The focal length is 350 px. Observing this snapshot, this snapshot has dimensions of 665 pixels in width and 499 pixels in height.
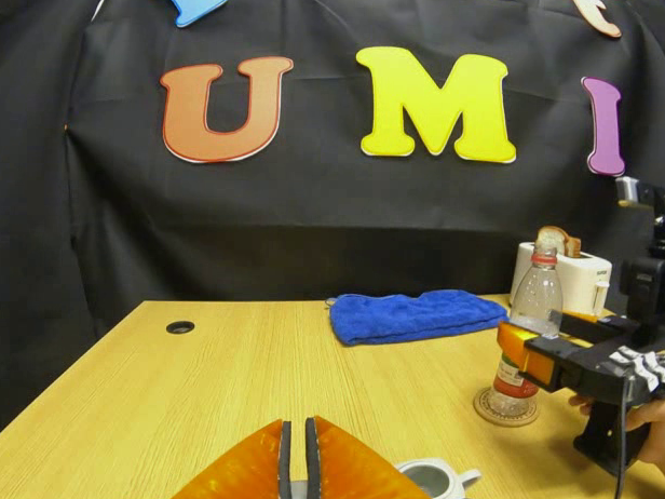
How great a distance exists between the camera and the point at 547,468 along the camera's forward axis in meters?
0.226

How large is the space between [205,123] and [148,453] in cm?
69.2

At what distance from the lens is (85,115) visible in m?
0.630

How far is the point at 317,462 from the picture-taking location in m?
0.098

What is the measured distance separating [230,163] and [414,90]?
42.3 cm

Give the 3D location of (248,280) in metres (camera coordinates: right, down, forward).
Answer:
(-0.177, 0.073, 0.714)

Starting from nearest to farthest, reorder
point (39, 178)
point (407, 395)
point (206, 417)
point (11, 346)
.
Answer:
point (206, 417) → point (407, 395) → point (11, 346) → point (39, 178)

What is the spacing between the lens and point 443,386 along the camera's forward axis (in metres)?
0.407

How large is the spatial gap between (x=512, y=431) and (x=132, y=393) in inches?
18.16

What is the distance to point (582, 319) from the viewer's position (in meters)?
0.284

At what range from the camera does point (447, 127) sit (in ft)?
2.147

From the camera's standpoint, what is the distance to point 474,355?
485 millimetres

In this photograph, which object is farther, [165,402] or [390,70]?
[390,70]

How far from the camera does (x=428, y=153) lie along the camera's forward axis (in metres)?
0.669

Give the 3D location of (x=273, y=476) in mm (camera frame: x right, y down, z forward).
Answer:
(-17, 82, 87)

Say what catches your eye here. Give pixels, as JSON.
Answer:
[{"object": "seemingly lidless teapot", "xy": [433, 479]}]

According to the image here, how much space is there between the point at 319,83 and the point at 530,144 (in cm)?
48.3

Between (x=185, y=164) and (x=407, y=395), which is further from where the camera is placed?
(x=185, y=164)
